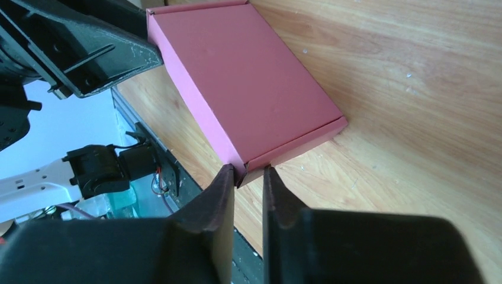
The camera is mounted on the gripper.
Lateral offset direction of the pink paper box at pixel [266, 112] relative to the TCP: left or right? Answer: right
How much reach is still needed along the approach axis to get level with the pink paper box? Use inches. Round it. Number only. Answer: 1
